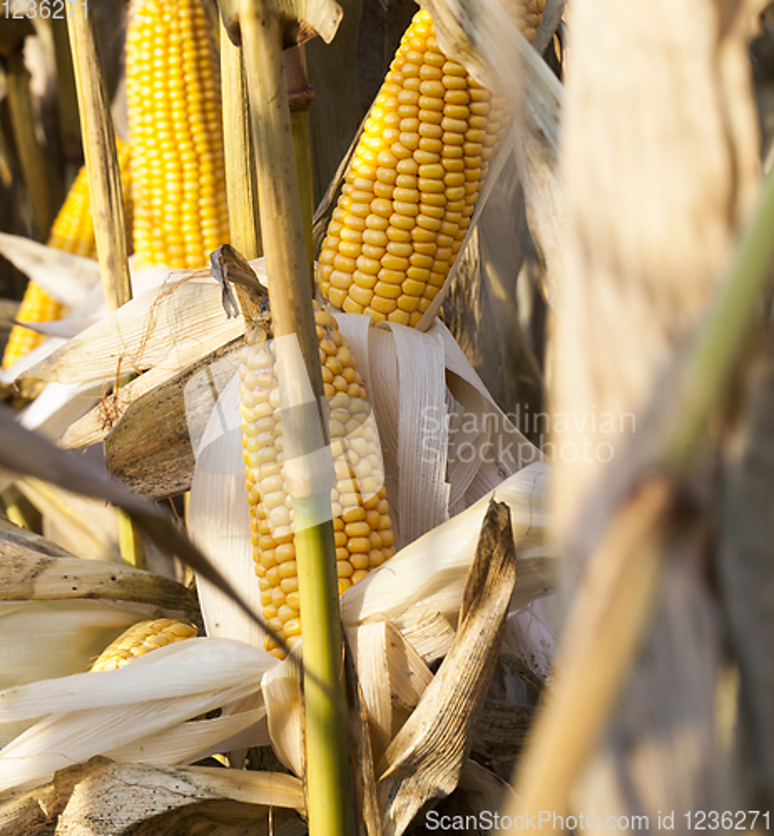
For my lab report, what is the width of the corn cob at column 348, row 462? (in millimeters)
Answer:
Approx. 44 millimeters
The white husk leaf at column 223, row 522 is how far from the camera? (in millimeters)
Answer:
Approx. 387 millimeters
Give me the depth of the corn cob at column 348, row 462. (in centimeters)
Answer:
Approx. 35.4 centimeters
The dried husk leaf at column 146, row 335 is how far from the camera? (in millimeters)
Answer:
Approx. 438 millimeters
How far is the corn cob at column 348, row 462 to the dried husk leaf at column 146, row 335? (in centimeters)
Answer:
Approx. 13.0 centimeters
